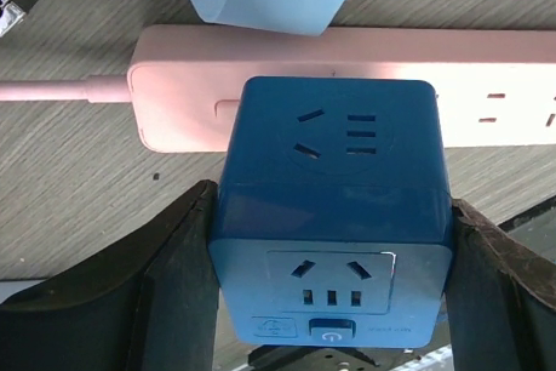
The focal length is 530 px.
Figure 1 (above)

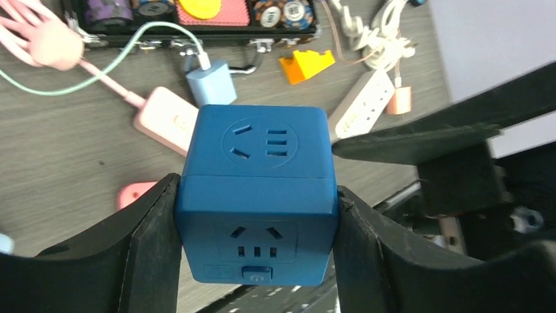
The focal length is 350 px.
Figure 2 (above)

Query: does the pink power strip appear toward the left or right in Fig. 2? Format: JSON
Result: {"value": "left"}
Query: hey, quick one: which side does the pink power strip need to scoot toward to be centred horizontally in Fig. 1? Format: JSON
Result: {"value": "left"}
